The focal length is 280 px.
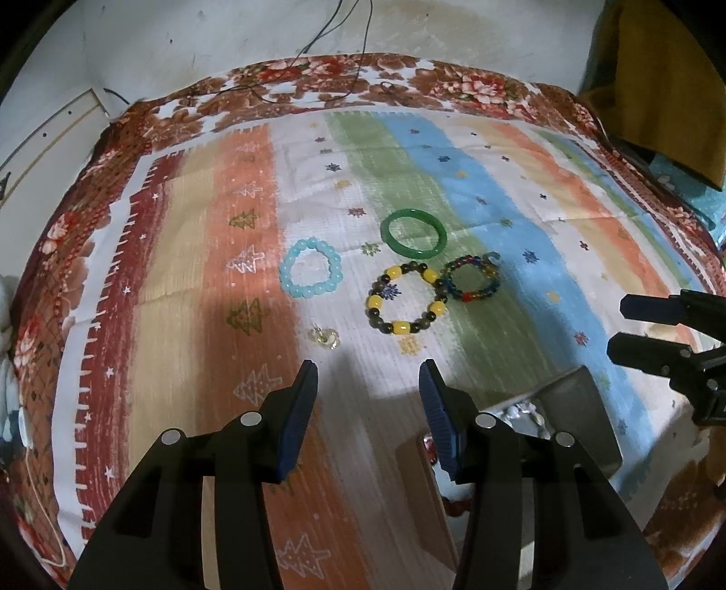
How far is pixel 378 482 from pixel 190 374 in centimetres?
17.6

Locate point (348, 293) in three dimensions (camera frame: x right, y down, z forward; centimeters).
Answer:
(-1.8, -0.6, 25.8)

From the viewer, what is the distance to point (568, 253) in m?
0.319

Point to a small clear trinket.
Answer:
(323,338)

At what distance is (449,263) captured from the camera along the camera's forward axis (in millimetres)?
289

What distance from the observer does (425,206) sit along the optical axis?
13.43 inches

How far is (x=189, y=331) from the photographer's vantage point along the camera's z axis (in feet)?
0.729

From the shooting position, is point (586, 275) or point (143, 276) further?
point (586, 275)

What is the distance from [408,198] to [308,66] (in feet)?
2.381

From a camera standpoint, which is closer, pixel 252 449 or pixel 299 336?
pixel 252 449

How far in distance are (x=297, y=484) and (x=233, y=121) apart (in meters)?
0.670

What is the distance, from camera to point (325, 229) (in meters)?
0.302

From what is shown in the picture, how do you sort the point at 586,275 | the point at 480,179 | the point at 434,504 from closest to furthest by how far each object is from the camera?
the point at 434,504 → the point at 586,275 → the point at 480,179

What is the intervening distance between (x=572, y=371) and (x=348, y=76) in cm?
89.6

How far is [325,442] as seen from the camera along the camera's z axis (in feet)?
0.590

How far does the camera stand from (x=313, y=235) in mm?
297

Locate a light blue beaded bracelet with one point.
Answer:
(310,269)

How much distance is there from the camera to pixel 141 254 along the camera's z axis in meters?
0.271

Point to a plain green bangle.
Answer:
[414, 233]

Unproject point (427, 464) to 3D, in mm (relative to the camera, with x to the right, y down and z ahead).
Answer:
(30, 84, 123)

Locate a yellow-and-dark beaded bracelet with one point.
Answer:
(405, 300)

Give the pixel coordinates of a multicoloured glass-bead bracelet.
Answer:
(472, 279)
